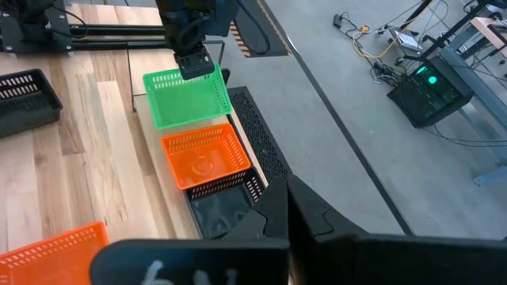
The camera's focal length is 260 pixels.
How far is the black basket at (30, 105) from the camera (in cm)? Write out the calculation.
True size ≈ 11.6 cm
Opposite edges: (16, 73), (33, 127)
Apparent size = √((33 - 16)² + (127 - 73)²) = 57 px
Depth = focal length × true size / apparent size = 260 × 11.6 / 57 = 52.9 cm
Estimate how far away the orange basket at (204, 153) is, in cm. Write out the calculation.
True size ≈ 15.7 cm
Opposite edges: (169, 165), (239, 141)
Apparent size = √((239 - 169)² + (165 - 141)²) = 74 px
Depth = focal length × true size / apparent size = 260 × 15.7 / 74 = 55.2 cm
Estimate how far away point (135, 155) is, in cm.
55.8
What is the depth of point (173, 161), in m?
0.545
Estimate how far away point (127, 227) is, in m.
0.484
